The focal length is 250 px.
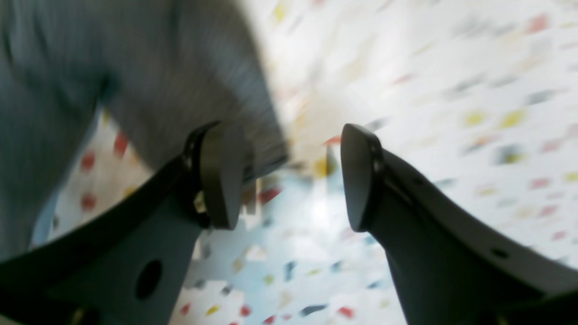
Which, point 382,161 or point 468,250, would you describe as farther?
point 382,161

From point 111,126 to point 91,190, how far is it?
0.045 meters

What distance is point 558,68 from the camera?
15.5 centimetres

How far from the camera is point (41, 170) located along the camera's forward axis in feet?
0.495

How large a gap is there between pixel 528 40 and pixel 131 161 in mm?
262

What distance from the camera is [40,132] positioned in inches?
5.45

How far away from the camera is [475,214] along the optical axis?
171mm

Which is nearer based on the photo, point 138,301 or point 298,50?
point 138,301

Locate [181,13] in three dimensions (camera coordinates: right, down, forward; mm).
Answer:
(-63, -86, 142)

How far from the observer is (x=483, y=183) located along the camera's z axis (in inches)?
6.58

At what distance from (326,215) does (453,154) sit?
0.093 meters

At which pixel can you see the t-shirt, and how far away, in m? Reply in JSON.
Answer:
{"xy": [136, 67], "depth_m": 0.146}

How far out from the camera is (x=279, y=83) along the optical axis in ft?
0.496

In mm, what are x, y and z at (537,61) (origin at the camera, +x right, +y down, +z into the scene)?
(156, -64, 153)

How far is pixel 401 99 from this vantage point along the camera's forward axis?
15.5 cm

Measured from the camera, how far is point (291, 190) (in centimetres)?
16.4

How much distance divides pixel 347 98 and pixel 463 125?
3.09 inches

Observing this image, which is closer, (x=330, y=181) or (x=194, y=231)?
(x=194, y=231)
